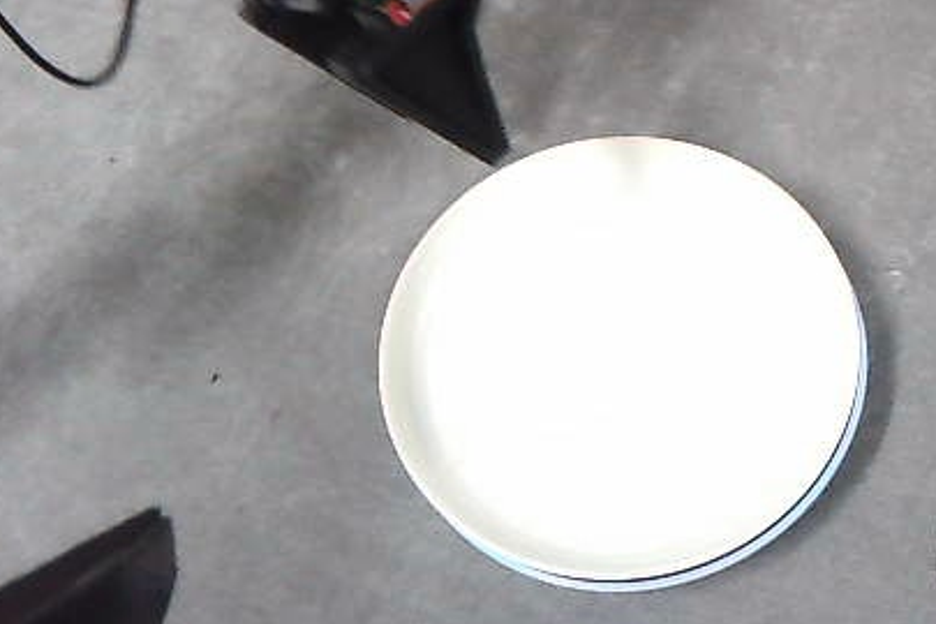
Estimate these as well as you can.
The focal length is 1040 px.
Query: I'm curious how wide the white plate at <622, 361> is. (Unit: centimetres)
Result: roughly 20.6 cm
